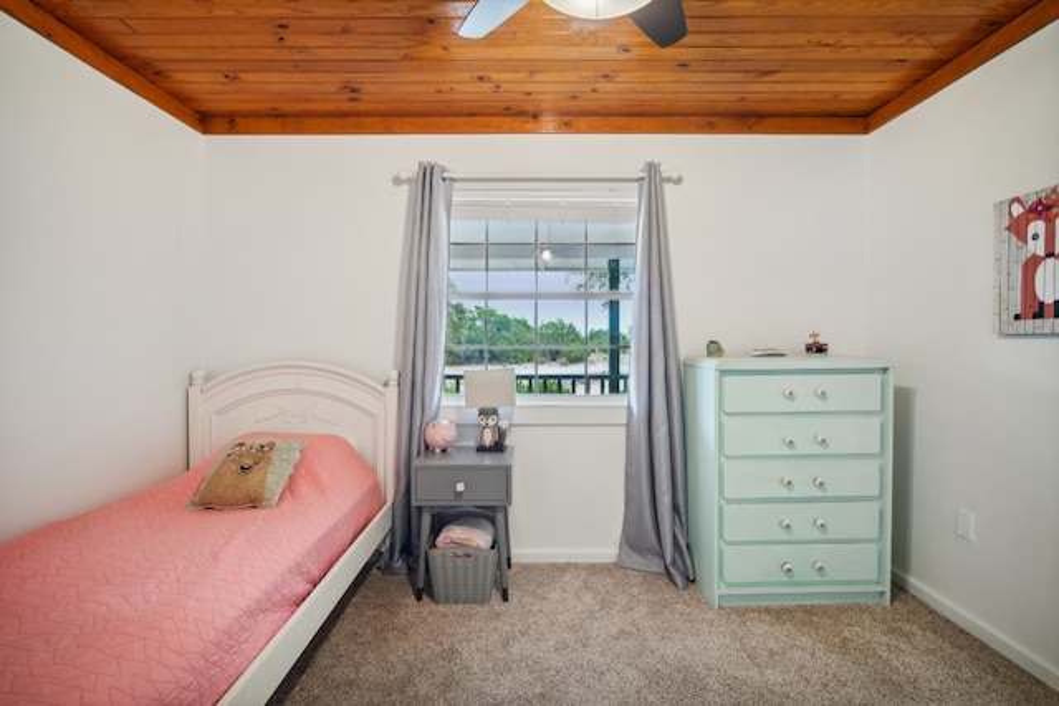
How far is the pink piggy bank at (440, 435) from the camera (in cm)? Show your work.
Opposite edges: (424, 435), (457, 435)
Actual span ≈ 15.7 cm
Apparent span = 457 − 424 = 33 px
Focal length ≈ 470 px
Depth = focal length × actual span / apparent span = 470 × 15.7 / 33 = 223.6 cm
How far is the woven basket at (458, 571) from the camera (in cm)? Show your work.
Opposite edges: (428, 575), (496, 575)
Actual span ≈ 29.8 cm
Apparent span = 496 − 428 = 68 px
Depth = focal length × actual span / apparent span = 470 × 29.8 / 68 = 206.0 cm
